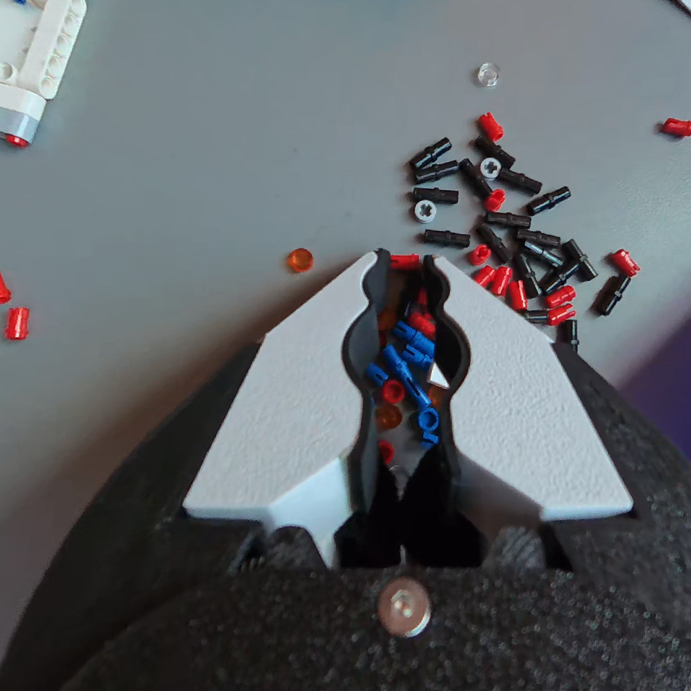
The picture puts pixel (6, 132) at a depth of 0.15 m.
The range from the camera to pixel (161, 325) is 0.16 m.
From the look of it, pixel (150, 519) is 0.07 m from the camera.
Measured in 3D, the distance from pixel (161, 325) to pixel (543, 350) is 0.12 m.
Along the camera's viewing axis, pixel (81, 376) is 0.16 m out.
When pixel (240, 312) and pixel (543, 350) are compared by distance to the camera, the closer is pixel (543, 350).
